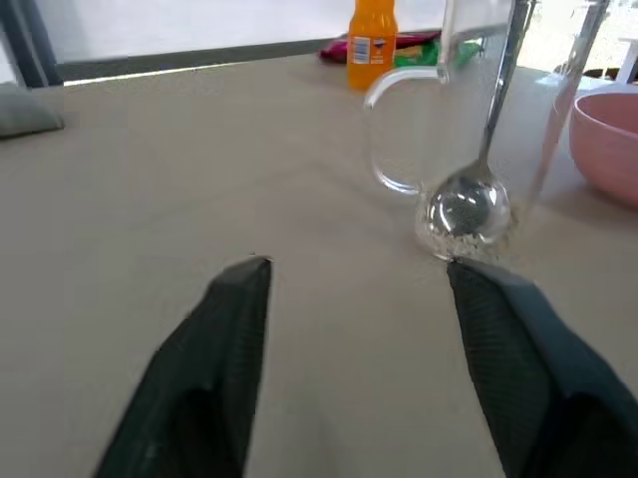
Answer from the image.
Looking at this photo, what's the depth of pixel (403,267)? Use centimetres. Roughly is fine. Approx. 22 cm
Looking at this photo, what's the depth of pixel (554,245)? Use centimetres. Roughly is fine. Approx. 24 cm
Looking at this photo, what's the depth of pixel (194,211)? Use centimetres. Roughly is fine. Approx. 26 cm
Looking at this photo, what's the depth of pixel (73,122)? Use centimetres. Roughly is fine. Approx. 38 cm
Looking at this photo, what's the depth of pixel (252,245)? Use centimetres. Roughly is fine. Approx. 23 cm
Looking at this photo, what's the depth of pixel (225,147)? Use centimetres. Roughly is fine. Approx. 34 cm
